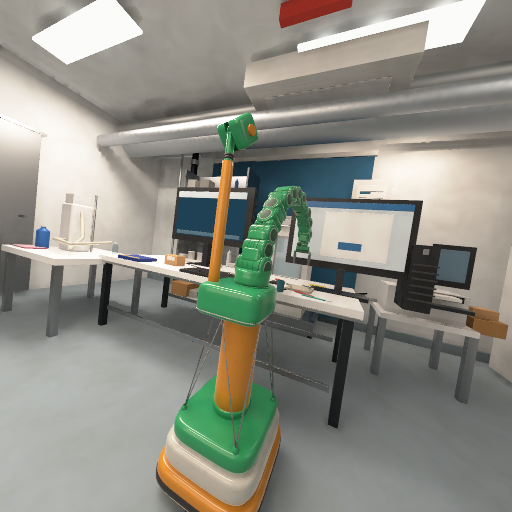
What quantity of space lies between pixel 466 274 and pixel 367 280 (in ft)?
4.607

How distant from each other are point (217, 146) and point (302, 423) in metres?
3.359

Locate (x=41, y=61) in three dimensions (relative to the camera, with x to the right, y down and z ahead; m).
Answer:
(-2.756, -2.499, 2.572)

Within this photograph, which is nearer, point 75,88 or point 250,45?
point 250,45

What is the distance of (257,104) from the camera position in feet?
7.660

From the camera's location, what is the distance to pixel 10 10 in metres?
1.981

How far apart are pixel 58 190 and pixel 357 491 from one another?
459.9 cm

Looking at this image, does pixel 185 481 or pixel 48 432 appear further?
pixel 48 432

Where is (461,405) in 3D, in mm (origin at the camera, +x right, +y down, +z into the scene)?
(1661, 1209, 1618)

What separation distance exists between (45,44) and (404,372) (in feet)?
16.828

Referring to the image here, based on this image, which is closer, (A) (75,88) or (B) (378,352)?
(B) (378,352)

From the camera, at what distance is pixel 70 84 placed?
2.928m

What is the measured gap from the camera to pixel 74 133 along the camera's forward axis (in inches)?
123.89

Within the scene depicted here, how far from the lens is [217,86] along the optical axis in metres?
2.599

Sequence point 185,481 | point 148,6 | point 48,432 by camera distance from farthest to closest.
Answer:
1. point 148,6
2. point 48,432
3. point 185,481

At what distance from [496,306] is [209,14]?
4.445 m

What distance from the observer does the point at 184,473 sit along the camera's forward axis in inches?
30.04

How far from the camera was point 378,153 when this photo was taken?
2.983 m

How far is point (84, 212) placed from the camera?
7.726 ft

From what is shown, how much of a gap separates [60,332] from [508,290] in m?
4.714

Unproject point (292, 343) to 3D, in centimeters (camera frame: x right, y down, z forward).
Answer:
(42.3, 101.4, 231.9)

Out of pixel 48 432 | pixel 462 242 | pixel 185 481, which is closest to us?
pixel 185 481

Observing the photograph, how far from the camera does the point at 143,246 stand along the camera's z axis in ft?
14.835
